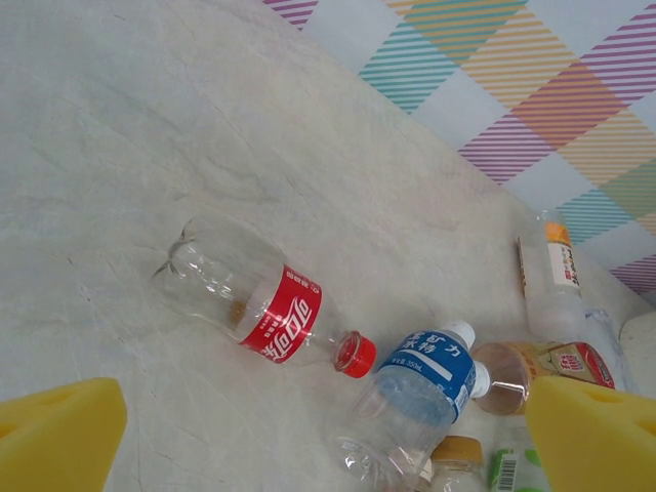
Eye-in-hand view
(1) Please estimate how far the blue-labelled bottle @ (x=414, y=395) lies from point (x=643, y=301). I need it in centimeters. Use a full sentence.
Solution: Measured in 3D, the distance from the blue-labelled bottle @ (x=414, y=395) to point (x=643, y=301) is 60.3 centimeters.
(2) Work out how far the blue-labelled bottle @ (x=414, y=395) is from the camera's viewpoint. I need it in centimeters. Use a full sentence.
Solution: As far as I can tell, the blue-labelled bottle @ (x=414, y=395) is 28.6 centimeters from the camera.
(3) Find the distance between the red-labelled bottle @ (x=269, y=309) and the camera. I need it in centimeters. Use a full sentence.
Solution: Along the camera's viewing axis, the red-labelled bottle @ (x=269, y=309) is 24.5 centimeters out.
